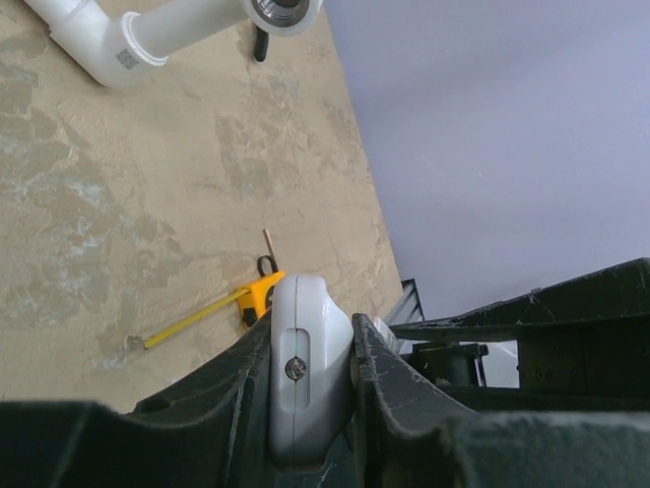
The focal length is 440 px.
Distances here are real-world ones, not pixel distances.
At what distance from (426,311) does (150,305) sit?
61.5 centimetres

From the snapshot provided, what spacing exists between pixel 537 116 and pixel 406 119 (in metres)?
0.210

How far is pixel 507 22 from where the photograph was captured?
66.0 cm

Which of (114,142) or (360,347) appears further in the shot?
(114,142)

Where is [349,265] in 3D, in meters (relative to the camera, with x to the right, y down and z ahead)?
(0.034, 0.029, 0.586)

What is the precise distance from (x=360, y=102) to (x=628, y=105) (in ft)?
1.371

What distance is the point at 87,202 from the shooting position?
26.7cm

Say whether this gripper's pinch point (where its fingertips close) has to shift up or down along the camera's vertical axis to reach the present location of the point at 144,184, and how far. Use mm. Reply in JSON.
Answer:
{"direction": "up", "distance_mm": 67}

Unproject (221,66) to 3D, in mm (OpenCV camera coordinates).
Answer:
(-98, -169, 421)

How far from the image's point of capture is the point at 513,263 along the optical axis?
0.734 m

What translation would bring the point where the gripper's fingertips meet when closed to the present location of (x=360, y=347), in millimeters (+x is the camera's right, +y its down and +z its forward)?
(11, 0, -39)

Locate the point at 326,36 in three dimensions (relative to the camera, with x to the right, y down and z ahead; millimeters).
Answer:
(3, -331, 696)

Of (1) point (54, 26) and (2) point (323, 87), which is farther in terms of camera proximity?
(2) point (323, 87)

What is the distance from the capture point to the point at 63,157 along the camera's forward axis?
0.260 metres

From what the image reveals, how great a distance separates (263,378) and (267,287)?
0.282 meters

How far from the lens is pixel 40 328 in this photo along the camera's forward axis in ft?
0.746

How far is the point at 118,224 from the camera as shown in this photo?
282 mm

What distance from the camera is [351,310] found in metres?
0.561

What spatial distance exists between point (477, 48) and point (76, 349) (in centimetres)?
68.9

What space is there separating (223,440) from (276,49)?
1.763 ft

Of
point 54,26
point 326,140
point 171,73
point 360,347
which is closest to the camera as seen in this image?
point 360,347

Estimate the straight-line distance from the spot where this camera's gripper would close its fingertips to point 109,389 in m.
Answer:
0.171

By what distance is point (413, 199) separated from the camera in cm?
77.8

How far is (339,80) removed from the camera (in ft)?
2.299

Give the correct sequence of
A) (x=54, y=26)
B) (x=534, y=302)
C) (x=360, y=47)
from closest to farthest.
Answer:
(x=534, y=302) < (x=54, y=26) < (x=360, y=47)

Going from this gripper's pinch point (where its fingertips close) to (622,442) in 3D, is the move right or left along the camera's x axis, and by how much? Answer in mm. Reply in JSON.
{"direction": "right", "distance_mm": 24}
